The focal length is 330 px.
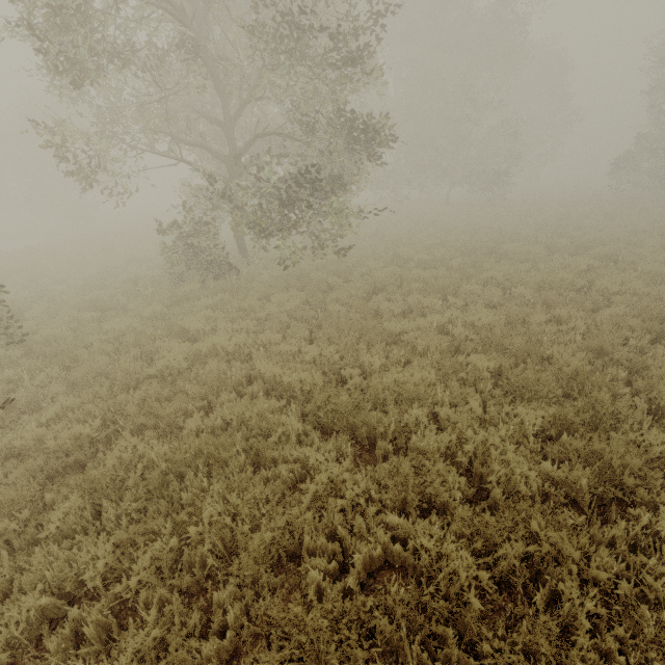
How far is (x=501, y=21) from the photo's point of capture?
22.3 meters

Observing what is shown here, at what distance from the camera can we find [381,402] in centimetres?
551

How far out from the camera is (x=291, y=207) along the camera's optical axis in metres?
9.68

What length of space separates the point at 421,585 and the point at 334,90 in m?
10.4

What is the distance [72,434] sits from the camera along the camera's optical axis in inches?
184

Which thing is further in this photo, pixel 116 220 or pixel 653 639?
pixel 116 220

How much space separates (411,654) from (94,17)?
1205cm

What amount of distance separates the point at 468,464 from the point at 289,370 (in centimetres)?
301

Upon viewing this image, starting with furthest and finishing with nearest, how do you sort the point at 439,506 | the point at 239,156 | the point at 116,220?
the point at 116,220, the point at 239,156, the point at 439,506

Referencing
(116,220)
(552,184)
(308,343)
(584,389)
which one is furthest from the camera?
(552,184)

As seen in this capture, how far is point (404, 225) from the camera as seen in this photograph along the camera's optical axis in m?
20.0

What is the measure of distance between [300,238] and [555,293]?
526 inches

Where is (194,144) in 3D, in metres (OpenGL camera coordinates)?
(-5.01, 6.83, -12.10)

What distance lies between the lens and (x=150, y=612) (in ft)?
9.59

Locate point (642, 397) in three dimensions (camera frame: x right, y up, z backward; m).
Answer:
(4.76, -1.00, -5.10)

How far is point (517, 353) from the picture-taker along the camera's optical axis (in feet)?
20.3

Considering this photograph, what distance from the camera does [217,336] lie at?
7.09 m

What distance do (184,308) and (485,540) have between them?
910cm

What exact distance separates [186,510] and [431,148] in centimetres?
2873

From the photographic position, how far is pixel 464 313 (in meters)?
8.00

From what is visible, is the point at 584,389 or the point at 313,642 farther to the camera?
the point at 584,389

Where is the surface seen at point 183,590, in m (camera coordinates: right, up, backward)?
(-1.50, -2.60, -3.34)
